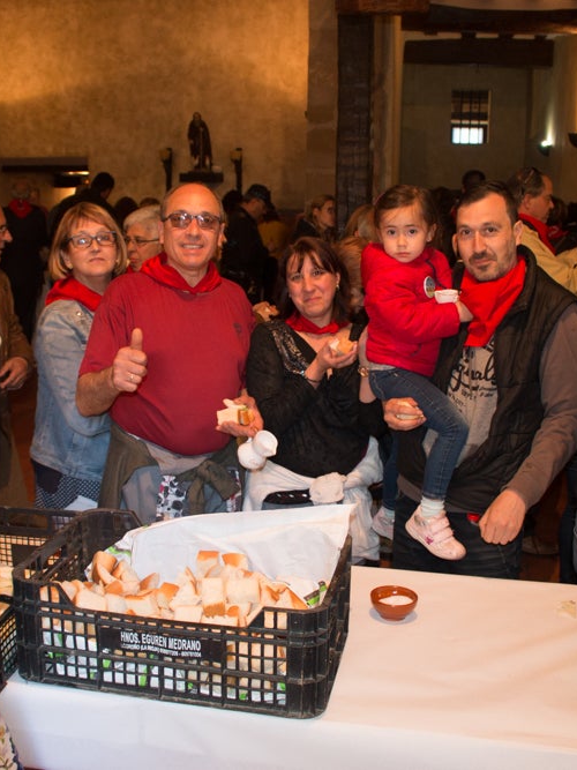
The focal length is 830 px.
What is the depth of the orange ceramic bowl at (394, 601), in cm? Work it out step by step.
Edge pixels: (370, 600), (418, 600)
Actual size ≈ 10.9 cm
Size in pixels = 418 − 370 = 48 px
Distance from the camera = focal length × actual size / size in pixels = 830 × 10.9 / 48 = 188.5 cm
